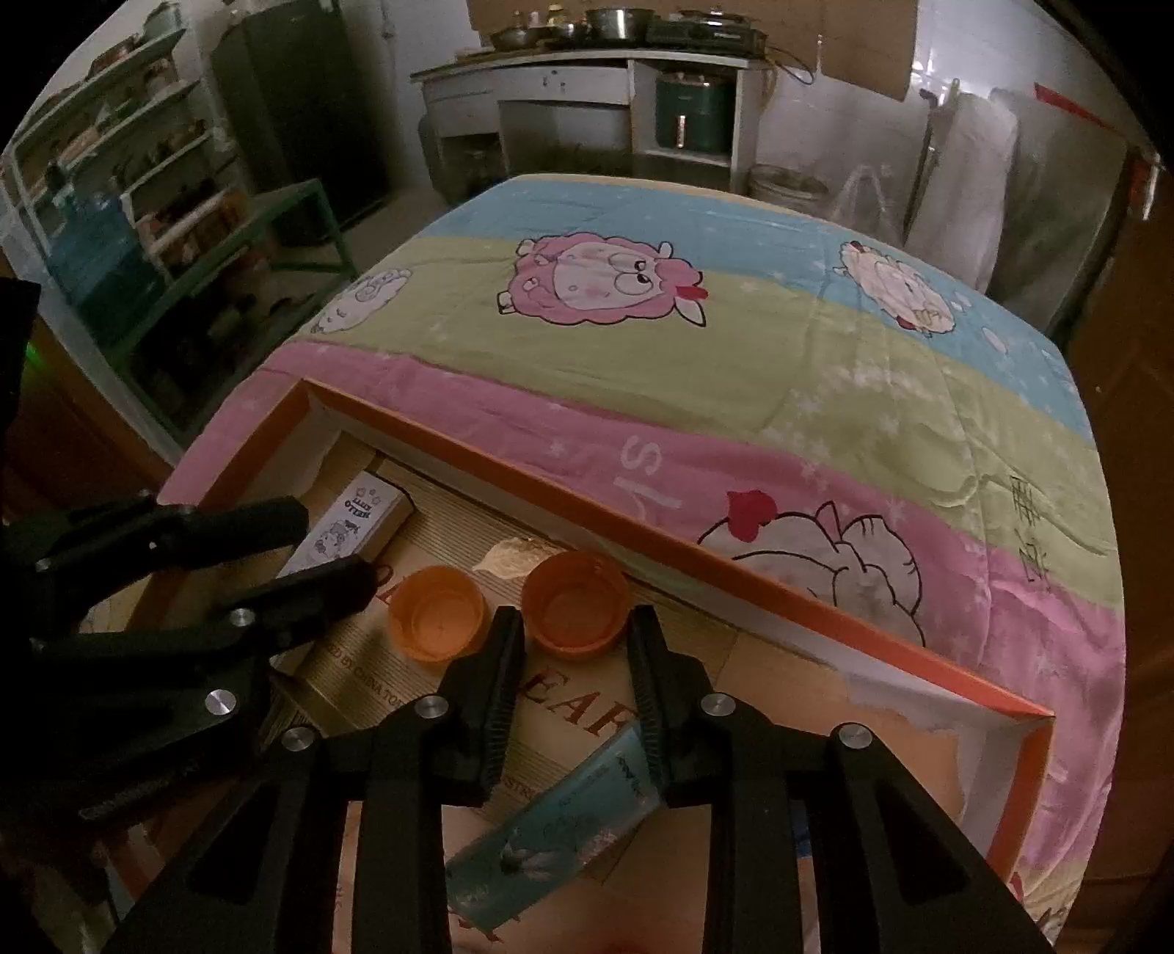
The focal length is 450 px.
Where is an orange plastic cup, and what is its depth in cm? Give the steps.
Position in the image: (577, 597)
Endpoints: (521, 605), (630, 605)
Span in the image = 630 - 521 = 109 px
Actual span: about 3.1 cm
Distance = focal length * actual span / span in the image = 450 * 3.1 / 109 = 12.8 cm
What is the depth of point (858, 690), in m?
0.108
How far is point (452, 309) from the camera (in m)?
0.228
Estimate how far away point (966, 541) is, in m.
0.133
